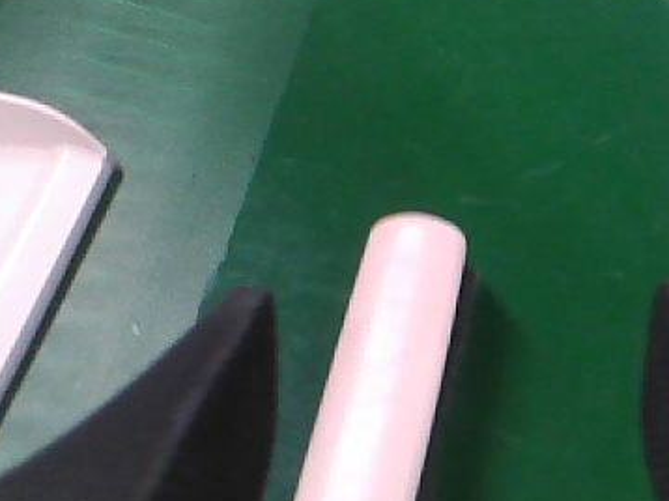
How far am I from the broom at (376,414), measured at the fingertips (cm)?
Approximately 19.9 centimeters.
